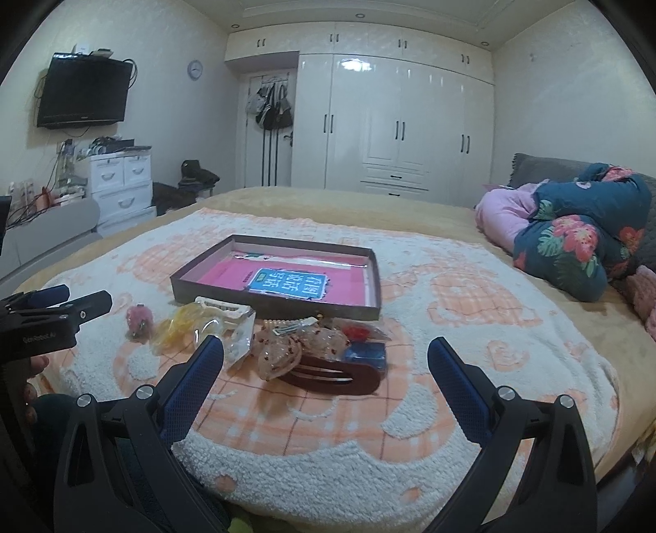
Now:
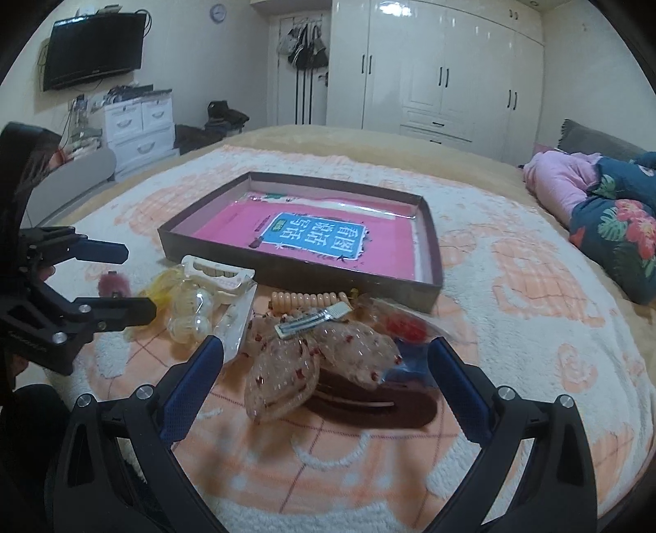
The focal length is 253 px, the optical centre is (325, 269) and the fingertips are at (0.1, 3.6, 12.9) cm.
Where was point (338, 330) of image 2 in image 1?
[310, 329]
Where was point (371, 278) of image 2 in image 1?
[331, 306]
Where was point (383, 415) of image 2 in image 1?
[346, 385]
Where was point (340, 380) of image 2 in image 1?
[315, 359]
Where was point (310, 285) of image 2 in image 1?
[290, 314]
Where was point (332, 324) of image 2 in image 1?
[307, 327]
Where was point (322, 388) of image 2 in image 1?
[304, 369]
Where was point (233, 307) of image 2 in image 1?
[240, 327]
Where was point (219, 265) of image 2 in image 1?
[224, 303]
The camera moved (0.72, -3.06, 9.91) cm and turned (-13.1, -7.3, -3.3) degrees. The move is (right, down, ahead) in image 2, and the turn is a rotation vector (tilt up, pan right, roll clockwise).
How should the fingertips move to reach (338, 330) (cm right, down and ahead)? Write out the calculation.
Match in image 1: (310, 329)
Lens distortion: small
With the camera's turn undone = (310, 329) rotated by (13.1, 7.3, 3.3) degrees = (341, 270)
Disparity in y = 270 - 330 = -60 px
Pixels from centre = 270 - 269 = 1 px
Depth = (focal length * move down - pixels from centre * move ahead) / disparity = (253 * (-3.06) - 1 * 9.91) / (-60) = (-774.18 - 9.91) / (-60) = -784.09 / (-60) = 13.1 cm
Right of the camera = (x - centre x) * depth / focal length = (338 - 325) * 13.1 / 253 = 0.7 cm
Down from the camera = (y - centre y) * depth / focal length = (330 - 269) * 13.1 / 253 = 3.2 cm
From the fingertips = (right, down, depth) - fingertips = (0.7, 3.2, 13.1) - (0.1, 3.6, 12.9) = (0.6, -0.4, 0.2) cm
Between the fingers? yes
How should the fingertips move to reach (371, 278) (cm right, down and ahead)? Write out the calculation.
Match in image 1: (331, 306)
Lens distortion: small
With the camera's turn undone = (331, 306) rotated by (13.1, 7.3, 3.3) degrees = (363, 249)
Disparity in y = 249 - 278 = -29 px
Pixels from centre = 249 - 269 = -20 px
Depth = (focal length * move down - pixels from centre * move ahead) / disparity = (253 * (-3.06) - (-20) * 9.91) / (-29) = (-774.18 - (-198.2)) / (-29) = -575.98 / (-29) = 19.9 cm
Right of the camera = (x - centre x) * depth / focal length = (371 - 325) * 19.9 / 253 = 3.6 cm
Down from the camera = (y - centre y) * depth / focal length = (278 - 269) * 19.9 / 253 = 0.7 cm
From the fingertips = (right, down, depth) - fingertips = (3.6, 0.7, 19.9) - (0.1, 3.6, 12.9) = (3.5, -2.9, 7.0) cm
Between the fingers? no
